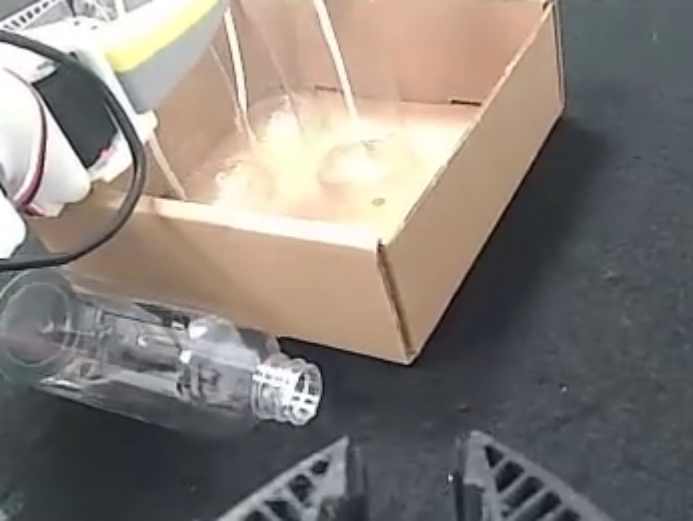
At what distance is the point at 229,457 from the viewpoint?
0.269 metres

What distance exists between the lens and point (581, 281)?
286mm

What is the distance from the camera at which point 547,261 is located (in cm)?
29.7

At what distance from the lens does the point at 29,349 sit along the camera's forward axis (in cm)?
29.0

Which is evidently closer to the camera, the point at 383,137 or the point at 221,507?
the point at 221,507

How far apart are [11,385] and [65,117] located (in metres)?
0.096

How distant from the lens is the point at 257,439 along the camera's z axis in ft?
0.889

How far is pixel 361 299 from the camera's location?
26.4cm

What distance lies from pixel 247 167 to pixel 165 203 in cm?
8.9

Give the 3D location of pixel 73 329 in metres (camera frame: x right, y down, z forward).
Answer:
(-0.082, 0.021, 0.285)

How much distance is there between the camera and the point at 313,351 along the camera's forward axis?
0.958 feet

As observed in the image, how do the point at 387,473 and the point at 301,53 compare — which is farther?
the point at 301,53

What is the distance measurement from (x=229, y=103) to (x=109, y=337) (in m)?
0.146

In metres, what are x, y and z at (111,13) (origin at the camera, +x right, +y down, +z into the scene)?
(-0.077, -0.082, 0.321)

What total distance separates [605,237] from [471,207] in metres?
0.050

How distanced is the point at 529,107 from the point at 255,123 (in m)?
0.128

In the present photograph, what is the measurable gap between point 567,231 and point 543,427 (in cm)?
8.4

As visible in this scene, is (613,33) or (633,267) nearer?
(633,267)

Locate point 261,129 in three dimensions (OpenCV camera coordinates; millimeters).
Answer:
(-35, -55, 394)

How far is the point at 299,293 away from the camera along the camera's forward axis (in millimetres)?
278

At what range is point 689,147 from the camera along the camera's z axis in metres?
0.323
